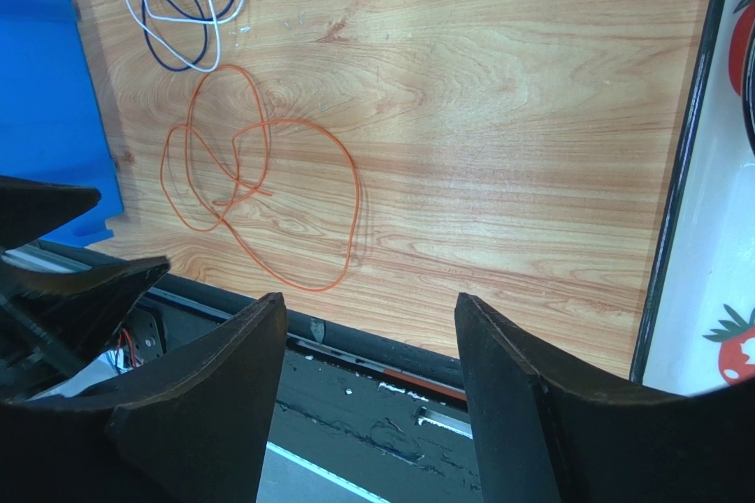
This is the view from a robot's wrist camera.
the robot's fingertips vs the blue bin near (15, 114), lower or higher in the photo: Lower
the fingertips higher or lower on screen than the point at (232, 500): Higher
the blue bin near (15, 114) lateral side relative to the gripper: Left
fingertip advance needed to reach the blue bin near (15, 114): 236 millimetres
